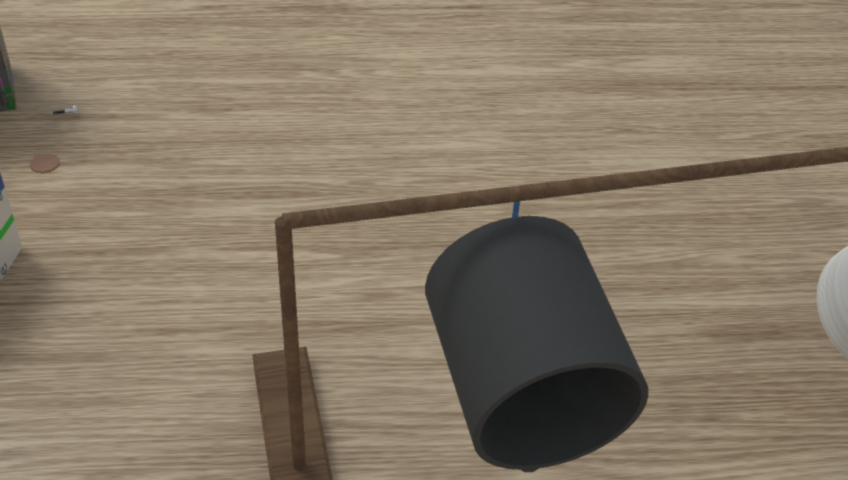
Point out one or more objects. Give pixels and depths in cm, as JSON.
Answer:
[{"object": "mug", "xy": [526, 333], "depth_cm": 40.3}]

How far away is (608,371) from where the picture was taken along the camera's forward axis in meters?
0.45

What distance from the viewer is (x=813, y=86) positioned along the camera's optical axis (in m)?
0.82

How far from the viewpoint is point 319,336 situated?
0.60 m

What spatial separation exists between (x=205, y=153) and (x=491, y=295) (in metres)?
0.36

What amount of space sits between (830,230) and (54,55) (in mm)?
580

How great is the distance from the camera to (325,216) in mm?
414

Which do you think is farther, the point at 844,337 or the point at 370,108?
the point at 370,108

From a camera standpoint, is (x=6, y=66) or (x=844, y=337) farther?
(x=6, y=66)

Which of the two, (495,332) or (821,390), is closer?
(495,332)

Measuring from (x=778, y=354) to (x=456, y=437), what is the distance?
0.651ft

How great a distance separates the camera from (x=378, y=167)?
2.366 ft

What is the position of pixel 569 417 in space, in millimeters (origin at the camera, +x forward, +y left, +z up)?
(454, -63, -77)

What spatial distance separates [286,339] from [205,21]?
0.47 m

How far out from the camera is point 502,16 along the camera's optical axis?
0.88m

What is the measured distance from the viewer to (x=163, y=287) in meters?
0.63

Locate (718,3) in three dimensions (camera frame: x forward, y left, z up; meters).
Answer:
(0.910, -0.255, 0.205)

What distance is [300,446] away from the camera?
0.51 m
